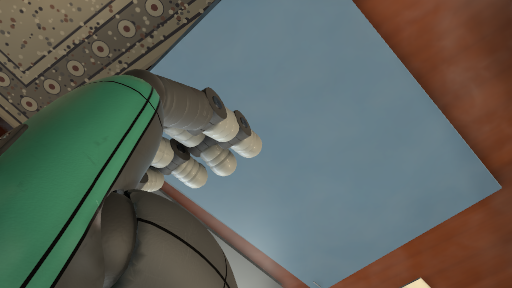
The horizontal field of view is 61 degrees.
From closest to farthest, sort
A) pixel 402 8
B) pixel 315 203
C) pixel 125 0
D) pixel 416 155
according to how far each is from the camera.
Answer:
pixel 402 8 → pixel 416 155 → pixel 315 203 → pixel 125 0

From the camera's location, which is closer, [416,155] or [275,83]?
[275,83]

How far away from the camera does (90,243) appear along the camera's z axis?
0.086 metres

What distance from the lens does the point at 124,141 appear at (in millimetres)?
108

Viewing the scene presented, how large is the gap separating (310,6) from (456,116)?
0.158 m

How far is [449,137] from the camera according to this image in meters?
0.367

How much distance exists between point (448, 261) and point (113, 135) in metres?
0.443

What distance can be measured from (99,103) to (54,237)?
1.72 inches

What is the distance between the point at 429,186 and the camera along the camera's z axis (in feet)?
1.298

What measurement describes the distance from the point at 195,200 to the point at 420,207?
21.3cm

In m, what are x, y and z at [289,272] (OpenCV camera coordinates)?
(0.036, 0.138, 0.464)

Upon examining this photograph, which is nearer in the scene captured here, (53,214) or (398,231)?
(53,214)

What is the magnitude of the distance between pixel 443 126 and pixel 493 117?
4.3cm

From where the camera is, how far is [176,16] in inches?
41.14

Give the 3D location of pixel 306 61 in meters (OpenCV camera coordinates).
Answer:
(0.038, -0.063, 0.328)

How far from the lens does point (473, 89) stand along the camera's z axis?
0.347m

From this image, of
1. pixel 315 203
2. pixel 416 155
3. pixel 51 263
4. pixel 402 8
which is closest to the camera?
pixel 51 263

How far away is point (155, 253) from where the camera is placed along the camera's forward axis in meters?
0.095

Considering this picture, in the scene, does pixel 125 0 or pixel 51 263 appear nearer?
pixel 51 263

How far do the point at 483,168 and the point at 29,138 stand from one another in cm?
38.5

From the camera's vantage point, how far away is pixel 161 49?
109.0 centimetres

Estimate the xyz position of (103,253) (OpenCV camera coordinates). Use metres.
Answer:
(-0.032, 0.023, 0.091)

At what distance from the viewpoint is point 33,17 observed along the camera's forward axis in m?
1.042
